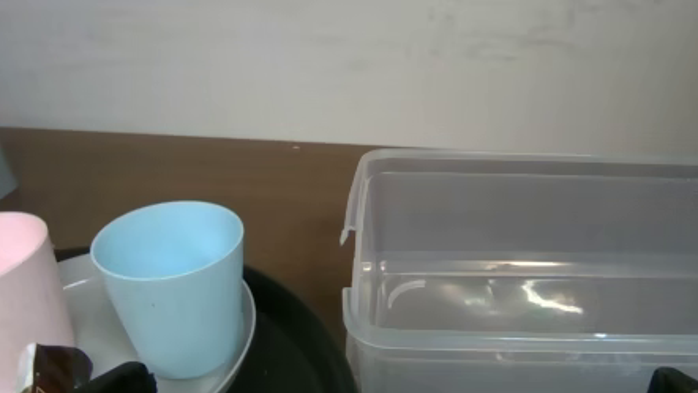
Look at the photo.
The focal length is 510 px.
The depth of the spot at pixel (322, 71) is 23.4 inches.
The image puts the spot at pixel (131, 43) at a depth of 24.2 inches.
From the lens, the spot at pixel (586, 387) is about 8.0 inches away.
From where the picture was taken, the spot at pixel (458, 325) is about 13.6 inches away.
